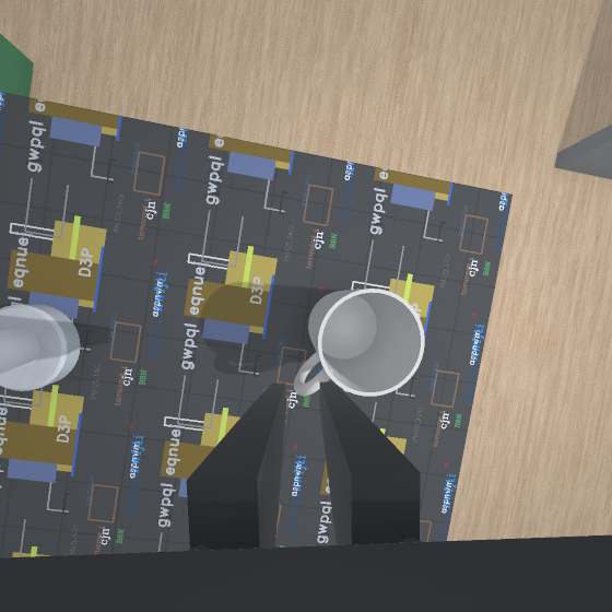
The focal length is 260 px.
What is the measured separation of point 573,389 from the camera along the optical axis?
1120 mm

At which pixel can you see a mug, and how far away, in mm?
(363,342), 301 mm

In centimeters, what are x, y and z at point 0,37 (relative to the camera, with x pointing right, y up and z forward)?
(-98.1, 86.2, 82.9)

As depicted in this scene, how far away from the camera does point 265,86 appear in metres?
0.99

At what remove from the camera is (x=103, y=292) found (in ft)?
0.94

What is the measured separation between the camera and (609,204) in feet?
3.58

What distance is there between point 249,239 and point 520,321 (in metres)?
1.27

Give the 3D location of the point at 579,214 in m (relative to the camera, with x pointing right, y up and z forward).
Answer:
(1.151, 0.384, 1.085)

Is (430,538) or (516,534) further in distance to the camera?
(516,534)

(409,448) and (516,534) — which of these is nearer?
(409,448)

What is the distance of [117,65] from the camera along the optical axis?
3.130 ft

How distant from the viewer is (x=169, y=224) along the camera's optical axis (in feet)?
0.94

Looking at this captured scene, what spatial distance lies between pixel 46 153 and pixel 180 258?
0.18 m

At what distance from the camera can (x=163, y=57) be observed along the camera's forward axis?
0.96m

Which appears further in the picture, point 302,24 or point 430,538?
point 302,24

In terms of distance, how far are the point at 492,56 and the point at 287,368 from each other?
4.949 ft

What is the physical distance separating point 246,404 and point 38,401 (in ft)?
0.75

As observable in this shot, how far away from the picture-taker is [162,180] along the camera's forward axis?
0.930 feet
